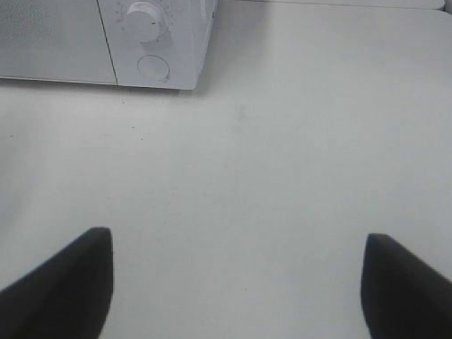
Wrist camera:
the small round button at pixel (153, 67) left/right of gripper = left
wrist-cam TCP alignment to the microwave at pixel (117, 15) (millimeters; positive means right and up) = (-117, 33)
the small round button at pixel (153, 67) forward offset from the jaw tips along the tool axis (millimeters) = 393
